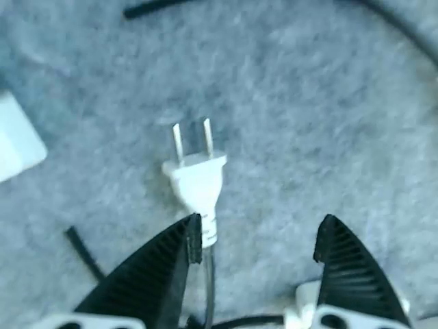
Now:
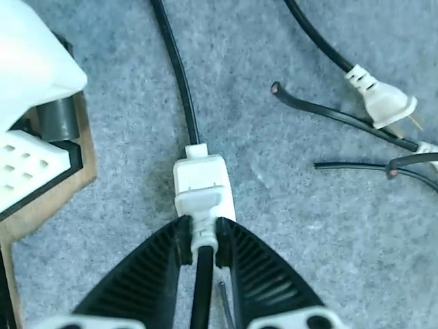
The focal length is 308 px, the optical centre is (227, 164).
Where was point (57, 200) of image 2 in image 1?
out of view
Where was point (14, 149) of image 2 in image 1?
out of view
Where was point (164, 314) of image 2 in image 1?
on the gripper
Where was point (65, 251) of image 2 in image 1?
out of view
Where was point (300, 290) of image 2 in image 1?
on the gripper
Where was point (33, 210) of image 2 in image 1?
out of view
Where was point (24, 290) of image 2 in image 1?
out of view
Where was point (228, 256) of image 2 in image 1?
on the gripper
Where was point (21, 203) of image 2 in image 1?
out of view
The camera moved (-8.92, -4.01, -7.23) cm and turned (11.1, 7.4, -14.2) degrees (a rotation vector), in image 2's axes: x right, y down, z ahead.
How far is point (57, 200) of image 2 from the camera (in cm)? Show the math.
Match in image 1: out of view, so can't triangulate
Depth by eye: about 17.7 cm
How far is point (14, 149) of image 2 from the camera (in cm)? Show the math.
Match in image 1: out of view, so can't triangulate
Depth by eye: about 15.0 cm
